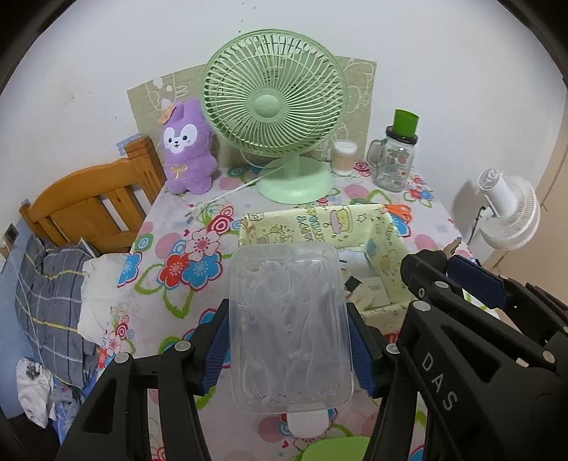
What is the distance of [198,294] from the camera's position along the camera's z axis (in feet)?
1.024

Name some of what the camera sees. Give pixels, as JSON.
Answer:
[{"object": "clear rigid plastic box", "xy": [291, 329]}]

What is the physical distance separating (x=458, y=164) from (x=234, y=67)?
734 mm

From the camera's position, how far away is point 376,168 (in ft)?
1.468

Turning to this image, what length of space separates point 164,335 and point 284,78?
0.388 metres

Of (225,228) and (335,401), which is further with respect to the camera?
(225,228)

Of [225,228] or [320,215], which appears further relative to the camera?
[225,228]

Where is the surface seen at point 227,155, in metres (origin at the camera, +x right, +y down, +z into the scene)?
(-0.154, -0.242, 0.517)

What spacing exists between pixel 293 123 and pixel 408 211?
0.308 m

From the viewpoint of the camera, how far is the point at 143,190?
519 millimetres

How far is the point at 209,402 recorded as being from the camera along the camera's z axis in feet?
0.698

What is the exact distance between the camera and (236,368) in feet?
0.315

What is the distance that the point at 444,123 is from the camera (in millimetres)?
429

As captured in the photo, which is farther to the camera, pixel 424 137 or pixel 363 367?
pixel 424 137

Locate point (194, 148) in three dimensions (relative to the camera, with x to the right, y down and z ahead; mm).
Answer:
(-197, -214, 401)

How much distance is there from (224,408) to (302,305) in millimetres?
217

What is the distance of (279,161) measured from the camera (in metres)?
0.483

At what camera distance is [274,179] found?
1.480ft
